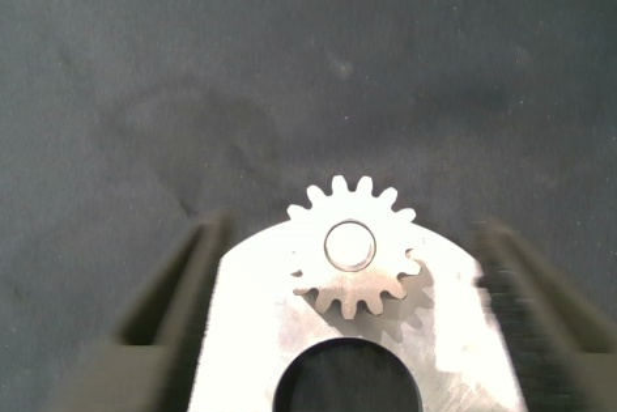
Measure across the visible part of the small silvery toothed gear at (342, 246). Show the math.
True size ~ 3.7 cm
Edge pixels: (295, 251), (410, 241)
Apparent size = sqrt((410 - 295)**2 + (251 - 241)**2) = 115 px
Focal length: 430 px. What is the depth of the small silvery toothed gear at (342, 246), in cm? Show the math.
Distance = focal length * true size / apparent size = 430 * 3.7 / 115 = 13.8 cm
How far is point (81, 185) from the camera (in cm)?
16.0
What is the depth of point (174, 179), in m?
0.16
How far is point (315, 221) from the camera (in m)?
0.14
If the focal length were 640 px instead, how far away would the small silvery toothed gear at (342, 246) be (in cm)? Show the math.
Distance = focal length * true size / apparent size = 640 * 3.7 / 115 = 20.6 cm
